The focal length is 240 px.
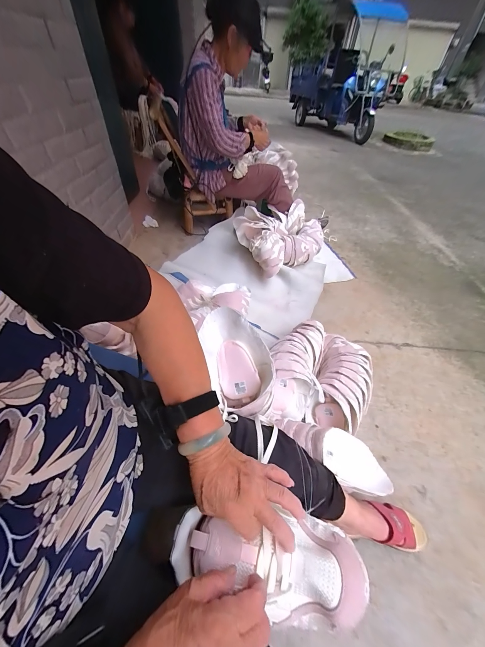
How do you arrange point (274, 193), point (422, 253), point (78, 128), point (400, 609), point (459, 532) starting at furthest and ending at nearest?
1. point (422, 253)
2. point (274, 193)
3. point (78, 128)
4. point (459, 532)
5. point (400, 609)

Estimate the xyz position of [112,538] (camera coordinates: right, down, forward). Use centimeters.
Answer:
(-14.0, 23.1, 26.1)

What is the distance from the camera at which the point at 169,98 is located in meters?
2.08

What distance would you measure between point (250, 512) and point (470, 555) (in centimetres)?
73.4

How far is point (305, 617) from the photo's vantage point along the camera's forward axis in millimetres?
268

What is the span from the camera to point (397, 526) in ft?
1.83

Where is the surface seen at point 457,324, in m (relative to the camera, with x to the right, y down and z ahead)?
(1.020, 0.005, 1.149)

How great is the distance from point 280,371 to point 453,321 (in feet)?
3.29

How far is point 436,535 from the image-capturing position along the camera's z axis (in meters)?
0.61

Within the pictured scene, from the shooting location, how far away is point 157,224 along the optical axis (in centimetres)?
149.5

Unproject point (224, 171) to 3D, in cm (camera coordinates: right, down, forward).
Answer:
(-9.4, -77.8, 123.9)

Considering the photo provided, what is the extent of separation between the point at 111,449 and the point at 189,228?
4.415 feet

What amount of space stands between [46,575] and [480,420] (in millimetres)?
1175

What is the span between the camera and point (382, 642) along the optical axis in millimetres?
485

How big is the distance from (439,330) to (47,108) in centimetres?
167.6

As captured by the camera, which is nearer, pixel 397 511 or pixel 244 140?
pixel 397 511

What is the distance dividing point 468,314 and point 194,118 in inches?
63.54

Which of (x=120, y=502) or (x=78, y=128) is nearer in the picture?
(x=120, y=502)

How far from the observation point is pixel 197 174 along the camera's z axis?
1237mm

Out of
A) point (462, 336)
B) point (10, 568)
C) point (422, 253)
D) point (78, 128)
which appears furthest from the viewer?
point (422, 253)

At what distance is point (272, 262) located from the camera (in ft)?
3.82

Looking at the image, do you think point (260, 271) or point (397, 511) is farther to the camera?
point (260, 271)

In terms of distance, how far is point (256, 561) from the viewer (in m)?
0.27
